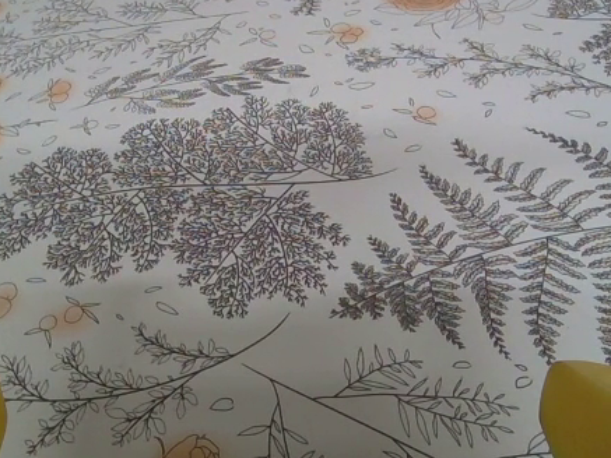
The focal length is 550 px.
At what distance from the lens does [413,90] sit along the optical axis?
238 mm

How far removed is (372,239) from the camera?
0.641ft

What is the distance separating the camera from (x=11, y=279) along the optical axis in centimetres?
19.5

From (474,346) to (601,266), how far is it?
0.171ft

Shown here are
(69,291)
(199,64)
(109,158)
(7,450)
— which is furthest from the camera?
(199,64)

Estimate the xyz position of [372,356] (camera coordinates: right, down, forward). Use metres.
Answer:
(0.020, 0.039, 0.171)

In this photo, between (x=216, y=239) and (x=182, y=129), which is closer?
(x=216, y=239)

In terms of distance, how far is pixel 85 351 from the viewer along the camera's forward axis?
0.581 feet

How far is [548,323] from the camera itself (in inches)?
6.83

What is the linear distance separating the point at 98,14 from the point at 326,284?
8.60 inches

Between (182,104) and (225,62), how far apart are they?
34 mm

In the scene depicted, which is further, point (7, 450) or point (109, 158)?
point (109, 158)

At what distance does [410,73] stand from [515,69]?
45mm

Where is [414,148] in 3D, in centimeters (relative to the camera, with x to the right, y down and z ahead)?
(4.3, -3.2, 21.8)

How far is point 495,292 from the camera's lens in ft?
0.592

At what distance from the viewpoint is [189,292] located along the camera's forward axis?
0.187m

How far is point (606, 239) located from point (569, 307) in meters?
0.031

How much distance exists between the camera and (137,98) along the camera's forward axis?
24.9 cm

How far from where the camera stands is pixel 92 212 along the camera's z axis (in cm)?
21.1

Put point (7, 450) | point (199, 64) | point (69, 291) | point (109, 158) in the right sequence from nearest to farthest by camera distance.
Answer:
point (7, 450)
point (69, 291)
point (109, 158)
point (199, 64)

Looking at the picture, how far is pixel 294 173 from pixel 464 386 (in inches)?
3.87

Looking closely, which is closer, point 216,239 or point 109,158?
point 216,239

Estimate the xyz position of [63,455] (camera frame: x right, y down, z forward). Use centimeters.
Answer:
(-7.1, 6.7, 15.8)
